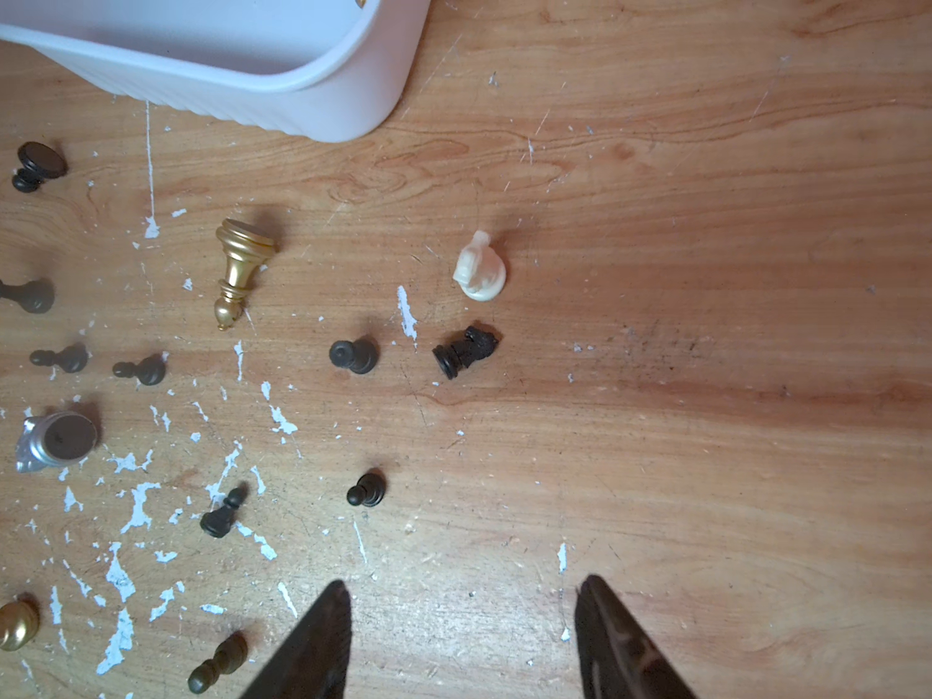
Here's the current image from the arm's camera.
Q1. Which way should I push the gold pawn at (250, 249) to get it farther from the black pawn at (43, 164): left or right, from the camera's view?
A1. Right.

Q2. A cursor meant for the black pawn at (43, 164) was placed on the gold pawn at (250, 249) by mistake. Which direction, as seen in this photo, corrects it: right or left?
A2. Left.

